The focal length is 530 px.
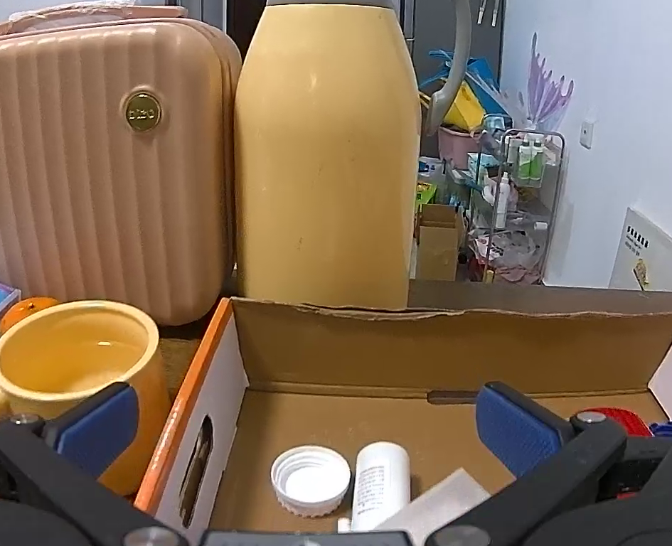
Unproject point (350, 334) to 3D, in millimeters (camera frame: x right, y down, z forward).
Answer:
(9, 38, 331)

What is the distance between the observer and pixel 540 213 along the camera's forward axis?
1973 mm

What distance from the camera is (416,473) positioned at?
11.41 inches

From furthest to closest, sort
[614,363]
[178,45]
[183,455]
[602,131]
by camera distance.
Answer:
[602,131] > [614,363] > [178,45] > [183,455]

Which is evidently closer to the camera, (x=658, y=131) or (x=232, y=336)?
(x=232, y=336)

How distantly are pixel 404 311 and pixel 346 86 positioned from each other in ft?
0.486

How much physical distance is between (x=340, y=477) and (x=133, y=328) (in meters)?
0.142

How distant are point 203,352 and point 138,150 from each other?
0.510ft

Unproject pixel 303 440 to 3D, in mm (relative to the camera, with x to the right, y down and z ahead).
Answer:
(-19, 101, 309)

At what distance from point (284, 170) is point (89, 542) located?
1.023 feet

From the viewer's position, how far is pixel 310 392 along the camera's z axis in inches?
13.69

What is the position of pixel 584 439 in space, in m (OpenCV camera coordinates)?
(0.046, 0.031, 0.087)

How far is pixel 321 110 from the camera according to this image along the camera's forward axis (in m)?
0.332

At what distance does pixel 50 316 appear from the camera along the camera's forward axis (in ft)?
0.921

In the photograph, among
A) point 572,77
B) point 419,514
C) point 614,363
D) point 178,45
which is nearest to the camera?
point 419,514

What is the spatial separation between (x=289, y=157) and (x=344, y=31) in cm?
9.2

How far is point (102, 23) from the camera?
12.65 inches

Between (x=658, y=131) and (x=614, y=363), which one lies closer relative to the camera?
(x=614, y=363)

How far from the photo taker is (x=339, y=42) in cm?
32.4

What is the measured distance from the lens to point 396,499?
23.3 cm

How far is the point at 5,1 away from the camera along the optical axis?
2.119m

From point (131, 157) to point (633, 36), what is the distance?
1492 millimetres

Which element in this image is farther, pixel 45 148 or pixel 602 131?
pixel 602 131
